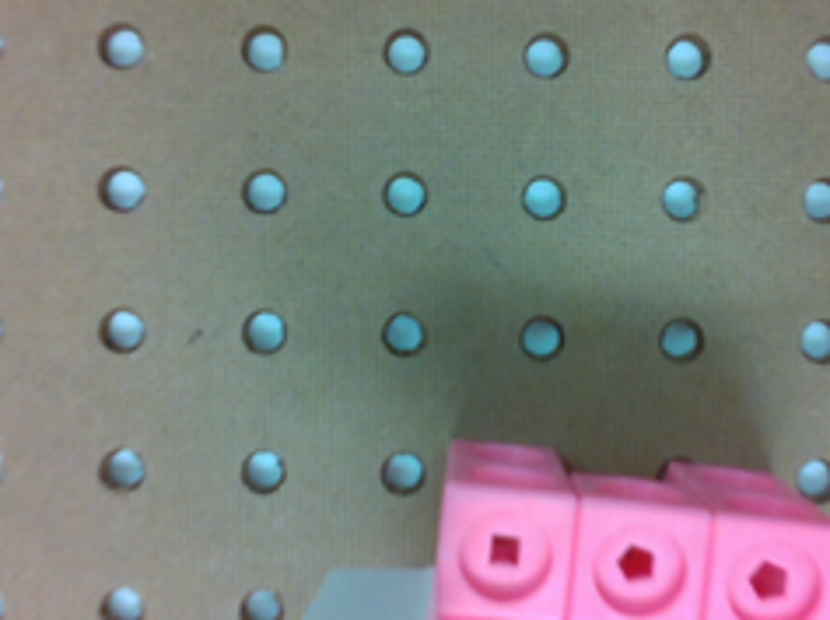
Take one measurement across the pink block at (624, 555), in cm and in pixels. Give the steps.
True size ≈ 1.9 cm
Endpoints: (574, 550), (706, 565)
Size in pixels = √((706 − 574)² + (565 − 550)²) = 133 px
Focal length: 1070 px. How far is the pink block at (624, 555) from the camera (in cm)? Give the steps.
Distance = focal length × true size ÷ size in pixels = 1070 × 1.9 ÷ 133 = 15.3 cm
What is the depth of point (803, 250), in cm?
18.9
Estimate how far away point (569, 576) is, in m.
0.152
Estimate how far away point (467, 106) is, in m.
0.187
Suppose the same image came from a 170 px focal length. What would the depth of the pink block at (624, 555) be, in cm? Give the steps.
Distance = focal length × true size ÷ size in pixels = 170 × 1.9 ÷ 133 = 2.4 cm
